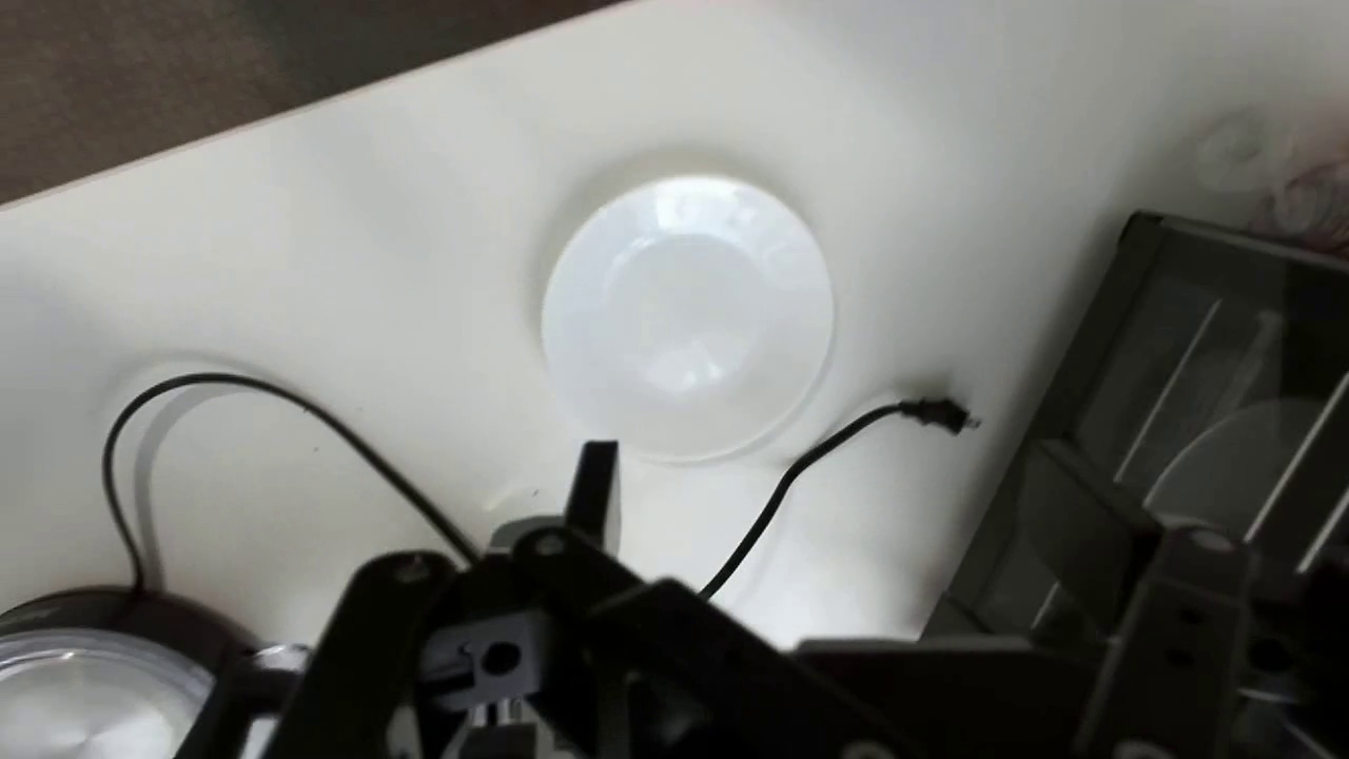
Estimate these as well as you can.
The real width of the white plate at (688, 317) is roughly 6.7 inches.
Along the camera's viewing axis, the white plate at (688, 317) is 17.8 inches out.
